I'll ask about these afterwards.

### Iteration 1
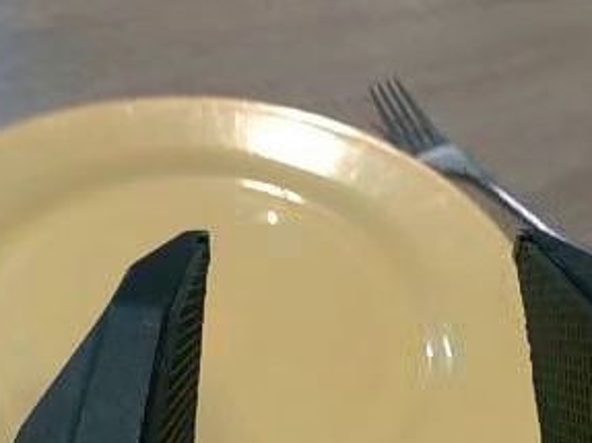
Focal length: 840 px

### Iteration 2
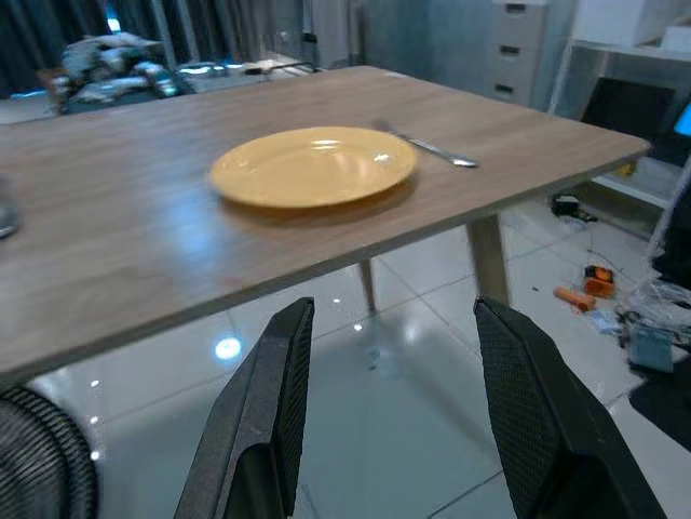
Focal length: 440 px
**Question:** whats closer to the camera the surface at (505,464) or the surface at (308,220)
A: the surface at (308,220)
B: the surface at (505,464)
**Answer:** B

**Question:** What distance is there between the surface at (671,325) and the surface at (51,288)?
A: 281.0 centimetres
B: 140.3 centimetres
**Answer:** B

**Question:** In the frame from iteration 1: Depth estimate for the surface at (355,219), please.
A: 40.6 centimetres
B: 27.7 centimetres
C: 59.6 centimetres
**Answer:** B

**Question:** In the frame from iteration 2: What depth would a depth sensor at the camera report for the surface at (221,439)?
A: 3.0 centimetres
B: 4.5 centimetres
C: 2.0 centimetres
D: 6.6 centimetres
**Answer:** D

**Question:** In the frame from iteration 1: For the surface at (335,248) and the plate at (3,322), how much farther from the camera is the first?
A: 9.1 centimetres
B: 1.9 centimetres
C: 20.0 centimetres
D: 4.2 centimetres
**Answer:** D

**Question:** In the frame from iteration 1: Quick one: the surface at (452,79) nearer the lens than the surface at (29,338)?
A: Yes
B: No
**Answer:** B

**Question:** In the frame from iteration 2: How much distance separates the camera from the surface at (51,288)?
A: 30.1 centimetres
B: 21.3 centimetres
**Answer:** A

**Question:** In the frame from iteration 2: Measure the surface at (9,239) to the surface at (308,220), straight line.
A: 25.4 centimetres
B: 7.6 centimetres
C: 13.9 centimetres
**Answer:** A

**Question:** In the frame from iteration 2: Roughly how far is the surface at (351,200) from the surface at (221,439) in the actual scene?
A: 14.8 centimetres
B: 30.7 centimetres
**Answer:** B

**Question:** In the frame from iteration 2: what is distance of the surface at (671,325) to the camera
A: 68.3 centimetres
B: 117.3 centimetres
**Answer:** B

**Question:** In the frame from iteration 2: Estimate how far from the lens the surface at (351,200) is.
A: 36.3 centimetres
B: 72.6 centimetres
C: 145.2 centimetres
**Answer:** A

